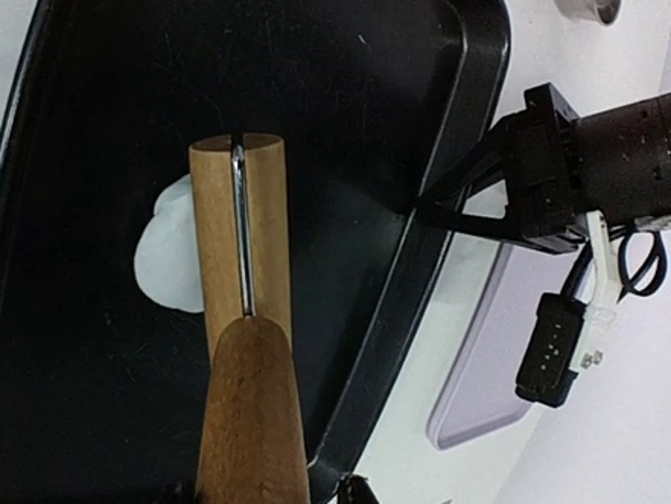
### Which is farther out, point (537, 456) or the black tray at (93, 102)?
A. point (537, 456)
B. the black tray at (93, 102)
A.

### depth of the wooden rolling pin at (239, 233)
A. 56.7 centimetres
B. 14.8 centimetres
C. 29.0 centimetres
B.

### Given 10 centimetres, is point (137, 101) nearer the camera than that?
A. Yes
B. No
B.

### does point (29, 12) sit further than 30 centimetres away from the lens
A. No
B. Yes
A.

